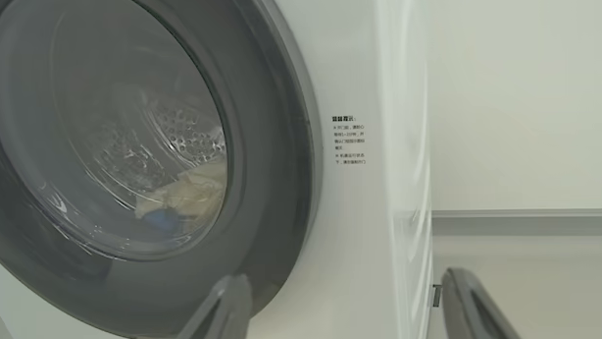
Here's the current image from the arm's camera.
Compute the depth of pixel 584,236 in camera coordinates. (Unit: m) Use a full sentence.
The depth of pixel 584,236 is 0.999 m.
Compute the depth of pixel 459,169 in camera coordinates. (Unit: m) Use a full sentence.
The depth of pixel 459,169 is 1.019 m.
Compute the depth of pixel 446,234 in camera coordinates. (Unit: m) Use a full sentence.
The depth of pixel 446,234 is 1.127 m.
Compute the depth of pixel 423,26 in camera coordinates. (Unit: m) Use a full sentence.
The depth of pixel 423,26 is 0.669 m.
Compute the depth of pixel 592,138 in camera coordinates. (Unit: m) Use a full sentence.
The depth of pixel 592,138 is 0.924 m.
Compute the depth of pixel 311,128 in camera coordinates. (Unit: m) Use a full sentence.
The depth of pixel 311,128 is 0.415 m.
Work out how far pixel 40,321 is from the camera's viewpoint. (Unit: m) Use a full sentence.
From the viewpoint of this photo, pixel 40,321 is 0.663 m away.
